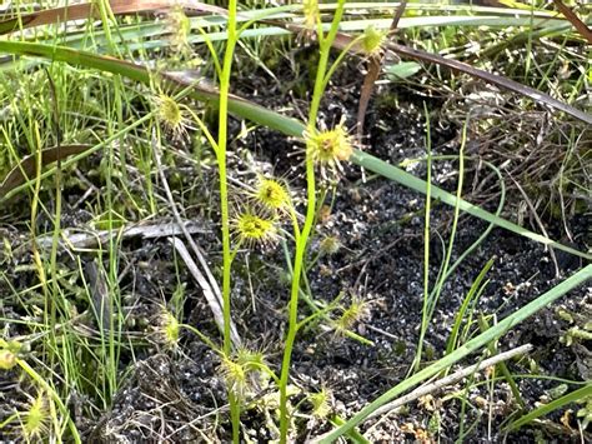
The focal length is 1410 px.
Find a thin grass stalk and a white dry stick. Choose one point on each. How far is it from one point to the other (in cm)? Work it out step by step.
Thin grass stalk: at (426, 240), depth ≈ 43.7 cm
White dry stick: at (186, 258), depth ≈ 47.3 cm
Difference across the image ≈ 7.8 cm
Depth difference = 47.3 − 43.7 = 3.6 cm
Total distance = √(difference across the image² + depth difference²) = √(7.8² + 3.6²) = 8.6 cm
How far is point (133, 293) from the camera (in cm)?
47.0
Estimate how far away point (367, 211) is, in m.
0.50
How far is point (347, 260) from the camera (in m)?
0.48
